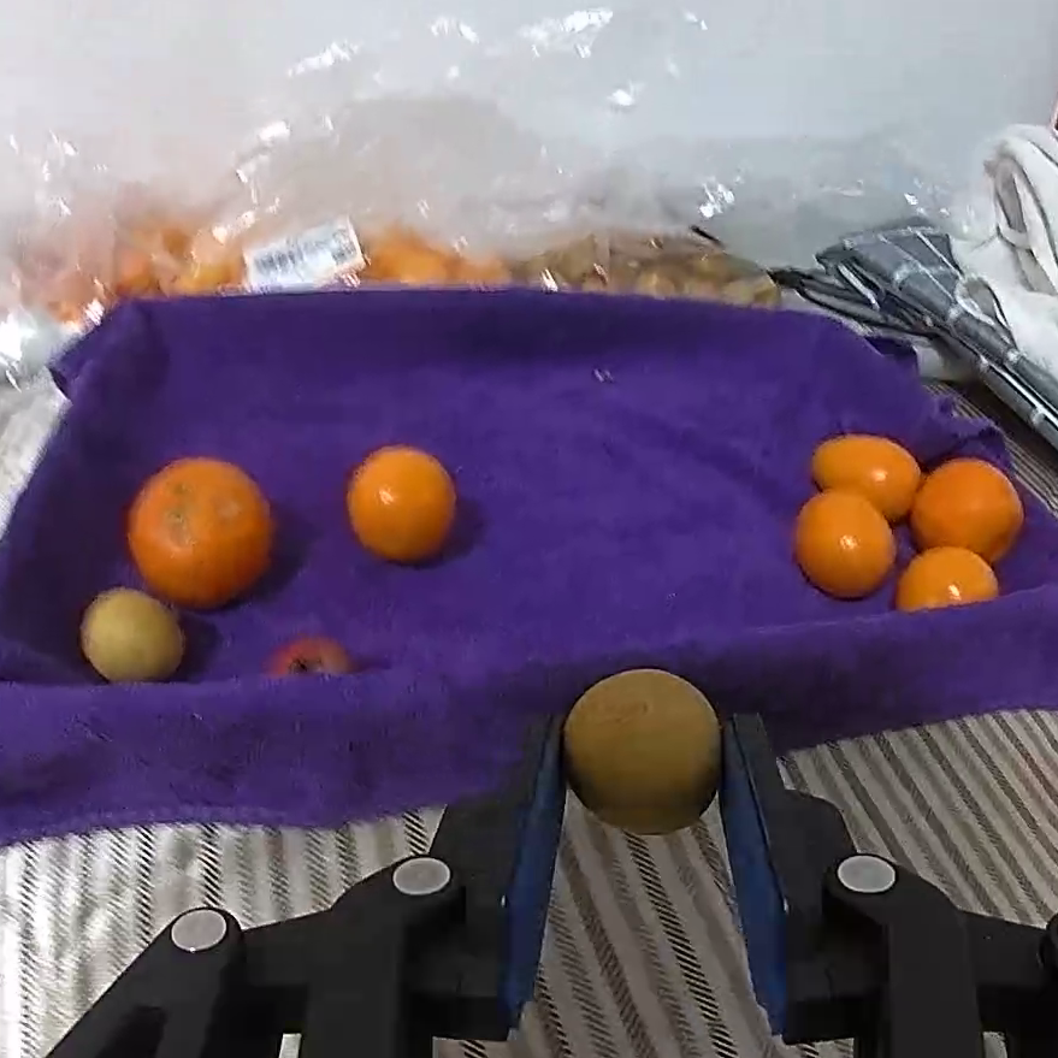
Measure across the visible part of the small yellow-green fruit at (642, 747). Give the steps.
Actual span ≈ 2.7 cm
Edge pixels: (642, 669), (642, 834)
Apparent span = 834 - 669 = 165 px
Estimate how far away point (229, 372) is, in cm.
25.0
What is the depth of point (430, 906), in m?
0.072
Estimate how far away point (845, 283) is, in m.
0.445
